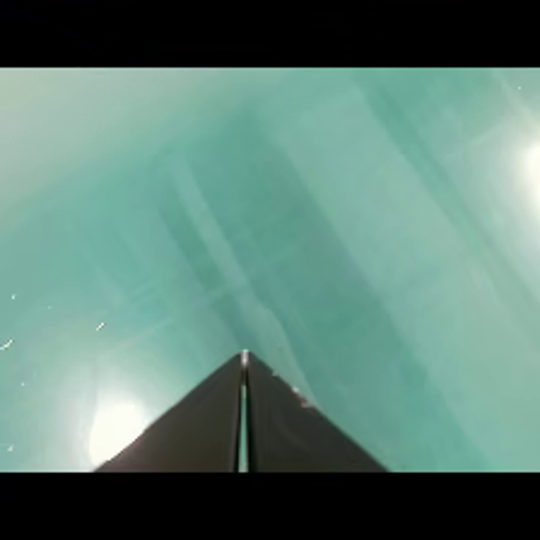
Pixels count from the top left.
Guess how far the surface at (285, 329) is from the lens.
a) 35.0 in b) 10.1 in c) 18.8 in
c
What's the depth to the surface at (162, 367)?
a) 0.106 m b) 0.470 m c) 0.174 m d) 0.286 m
b
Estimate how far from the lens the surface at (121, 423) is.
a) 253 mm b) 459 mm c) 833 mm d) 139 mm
b
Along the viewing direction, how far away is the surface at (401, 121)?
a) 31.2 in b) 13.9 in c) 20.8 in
c
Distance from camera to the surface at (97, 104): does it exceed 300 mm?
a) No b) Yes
b
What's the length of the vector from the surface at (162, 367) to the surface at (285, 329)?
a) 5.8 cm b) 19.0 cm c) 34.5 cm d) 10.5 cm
d
